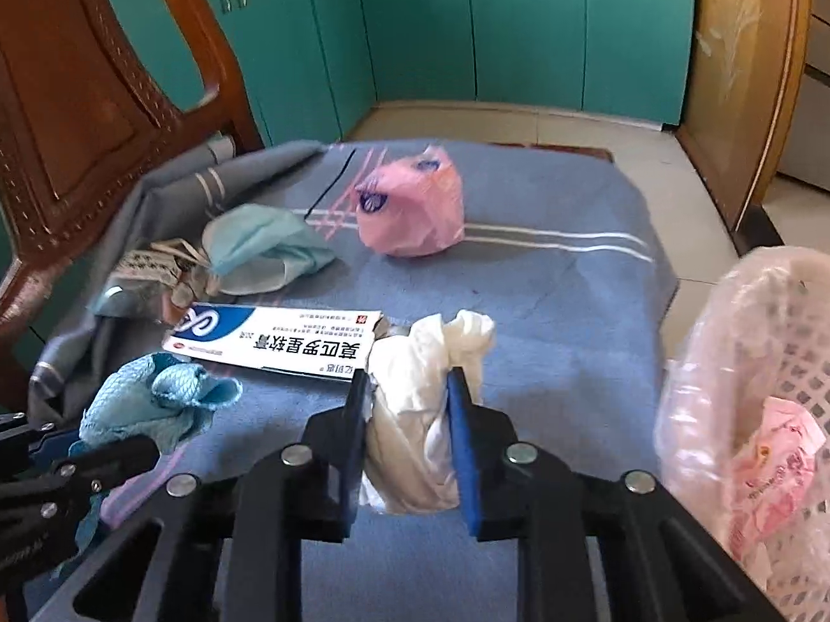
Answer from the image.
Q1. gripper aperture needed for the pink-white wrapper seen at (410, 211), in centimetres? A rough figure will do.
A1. 6 centimetres

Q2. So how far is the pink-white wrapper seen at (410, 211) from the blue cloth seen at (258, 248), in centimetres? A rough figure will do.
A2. 10 centimetres

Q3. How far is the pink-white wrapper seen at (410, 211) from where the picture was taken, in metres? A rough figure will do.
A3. 0.23 metres

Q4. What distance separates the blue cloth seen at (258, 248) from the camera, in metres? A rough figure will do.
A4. 0.23 metres

